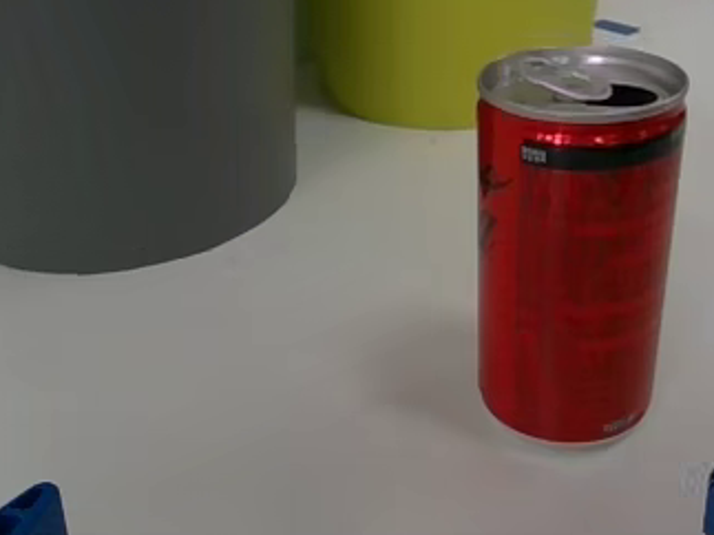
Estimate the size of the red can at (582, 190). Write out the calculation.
Real size ≈ 10.7 cm
Edge pixels: (582, 49), (582, 443)
Size in the image = 443 - 49 = 394 px
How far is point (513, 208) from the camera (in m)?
0.214
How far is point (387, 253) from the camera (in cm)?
35.2
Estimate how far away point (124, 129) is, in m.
0.323
